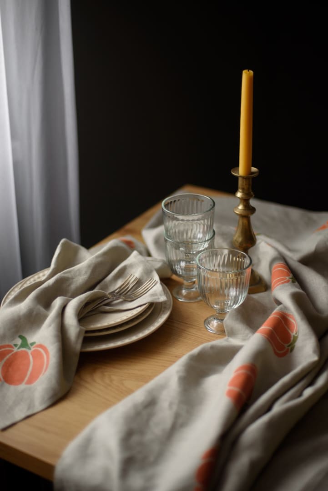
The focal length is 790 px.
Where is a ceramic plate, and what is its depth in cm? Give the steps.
Location: (134, 330)
Edges: (81, 350), (171, 308)
Span in pixels = √((171 − 81)² + (350 − 308)²) = 99 px
Physical span ≈ 13.1 cm
Distance = focal length × physical span / span in pixels = 790 × 13.1 / 99 = 104.5 cm
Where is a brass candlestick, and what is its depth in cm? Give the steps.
Location: (246, 226)
Edges: (237, 167), (254, 293)
Span in pixels = √((254 − 237)² + (293 − 167)²) = 127 px
Physical span ≈ 18.2 cm
Distance = focal length × physical span / span in pixels = 790 × 18.2 / 127 = 113.2 cm
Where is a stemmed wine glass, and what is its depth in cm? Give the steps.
Location: (222, 282)
Edges: (216, 333), (226, 248)
Span in pixels = √((226 − 216)² + (333 − 248)²) = 86 px
Physical span ≈ 11.6 cm
Distance = focal length × physical span / span in pixels = 790 × 11.6 / 86 = 106.6 cm
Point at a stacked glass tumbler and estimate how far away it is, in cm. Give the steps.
Location: (187, 238)
Edges: (184, 301), (189, 192)
Span in pixels = √((189 − 184)² + (301 − 192)²) = 109 px
Physical span ≈ 15.9 cm
Distance = focal length × physical span / span in pixels = 790 × 15.9 / 109 = 115.2 cm
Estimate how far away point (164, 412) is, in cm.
91.3
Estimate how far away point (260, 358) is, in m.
0.952
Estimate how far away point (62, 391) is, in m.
0.956
